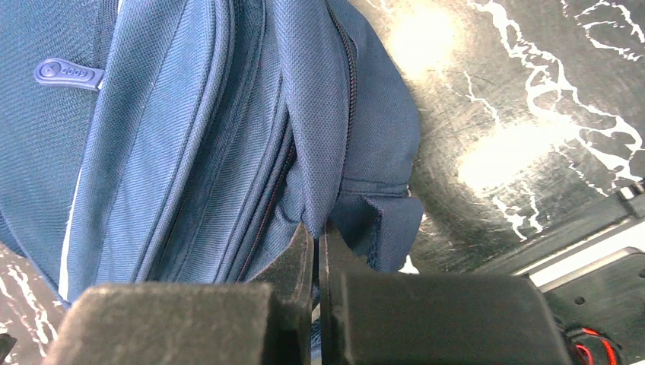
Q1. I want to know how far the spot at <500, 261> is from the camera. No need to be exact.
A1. 24 cm.

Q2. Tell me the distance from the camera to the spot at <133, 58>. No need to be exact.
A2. 15 cm.

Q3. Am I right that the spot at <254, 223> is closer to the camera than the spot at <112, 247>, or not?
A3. Yes.

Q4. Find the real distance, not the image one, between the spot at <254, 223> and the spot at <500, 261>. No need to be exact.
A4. 19 cm.

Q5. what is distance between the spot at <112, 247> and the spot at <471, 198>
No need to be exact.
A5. 23 cm.

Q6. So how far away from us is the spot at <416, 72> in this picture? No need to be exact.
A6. 23 cm.

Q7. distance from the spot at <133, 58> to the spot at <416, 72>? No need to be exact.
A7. 18 cm.

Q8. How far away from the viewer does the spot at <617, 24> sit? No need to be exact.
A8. 19 cm.

